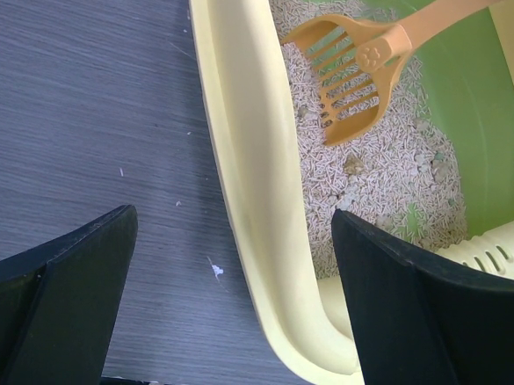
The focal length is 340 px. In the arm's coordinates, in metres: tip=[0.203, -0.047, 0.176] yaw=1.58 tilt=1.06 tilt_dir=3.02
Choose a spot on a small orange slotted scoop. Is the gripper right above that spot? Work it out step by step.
Small orange slotted scoop: pixel (372, 48)
Going straight down, the gripper lands at: (195, 223)
Error right in the image ≈ 0.100 m
Error up in the image ≈ 0.111 m
Image right, in the arm's axes = (cos(yaw), sin(yaw)) = (cos(1.58), sin(1.58)) = (-0.009, 1.000)
Image up, in the arm's axes = (-sin(yaw), cos(yaw)) = (-1.000, -0.009)
Move = error right × image right + error up × image up = 0.100 × (-0.009, 1.000) + 0.111 × (-1.000, -0.009) = (-0.112, 0.099) m
Target = tip + move = (0.203, -0.047) + (-0.112, 0.099) = (0.091, 0.052) m
Distance to move = √((-0.112)² + 0.099²) = 0.149 m
Lined up (within 0.02 m)? 0.149 ≥ 0.02, so no
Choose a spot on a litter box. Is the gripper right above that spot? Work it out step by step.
Litter box: pixel (469, 77)
Going straight down, the gripper lands at: (195, 223)
Error right in the image ≈ 0.258 m
Error up in the image ≈ 0.143 m
Image right, in the arm's axes = (cos(yaw), sin(yaw)) = (cos(1.58), sin(1.58)) = (-0.009, 1.000)
Image up, in the arm's axes = (-sin(yaw), cos(yaw)) = (-1.000, -0.009)
Move = error right × image right + error up × image up = 0.258 × (-0.009, 1.000) + 0.143 × (-1.000, -0.009) = (-0.145, 0.257) m
Target = tip + move = (0.203, -0.047) + (-0.145, 0.257) = (0.058, 0.210) m
Distance to move = √((-0.145)² + 0.257²) = 0.295 m
Lined up (within 0.02 m)? 0.295 ≥ 0.02, so no
